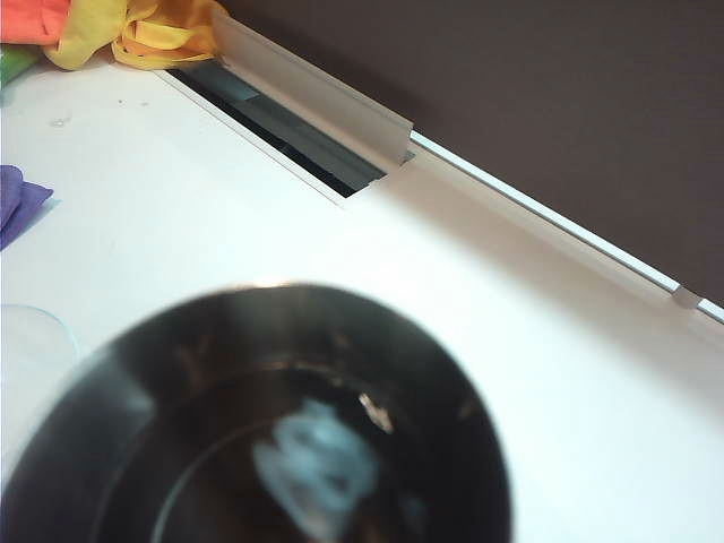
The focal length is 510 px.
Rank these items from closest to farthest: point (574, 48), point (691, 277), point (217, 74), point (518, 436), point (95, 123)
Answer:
point (518, 436), point (574, 48), point (691, 277), point (95, 123), point (217, 74)

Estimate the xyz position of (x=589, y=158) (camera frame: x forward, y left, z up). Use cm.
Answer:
(47.0, -20.1, 10.1)

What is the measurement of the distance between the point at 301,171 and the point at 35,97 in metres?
0.348

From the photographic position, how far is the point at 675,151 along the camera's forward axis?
0.413m

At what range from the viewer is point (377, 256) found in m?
0.496

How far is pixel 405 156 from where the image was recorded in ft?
1.998

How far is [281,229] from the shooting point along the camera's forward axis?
0.510m

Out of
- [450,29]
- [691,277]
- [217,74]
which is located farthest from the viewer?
[217,74]

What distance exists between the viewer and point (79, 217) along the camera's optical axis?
1.622 feet

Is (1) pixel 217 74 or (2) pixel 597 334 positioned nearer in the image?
(2) pixel 597 334

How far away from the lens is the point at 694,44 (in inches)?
14.45

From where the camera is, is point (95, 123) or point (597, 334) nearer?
point (597, 334)

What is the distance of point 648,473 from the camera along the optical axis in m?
0.372

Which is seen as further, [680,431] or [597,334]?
[597,334]

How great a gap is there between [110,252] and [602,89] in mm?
450

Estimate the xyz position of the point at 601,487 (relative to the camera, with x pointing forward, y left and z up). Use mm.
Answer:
(362, -163, -152)

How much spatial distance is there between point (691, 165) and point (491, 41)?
0.204m

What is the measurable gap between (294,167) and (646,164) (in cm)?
34.7

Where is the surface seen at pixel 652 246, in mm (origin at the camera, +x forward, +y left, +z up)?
(473, -259, 22)

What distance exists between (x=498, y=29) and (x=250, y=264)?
31.0 centimetres

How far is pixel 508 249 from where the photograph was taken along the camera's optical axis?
1.699 ft

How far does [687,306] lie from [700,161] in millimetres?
147

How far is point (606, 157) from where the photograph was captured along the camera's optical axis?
45.8 centimetres
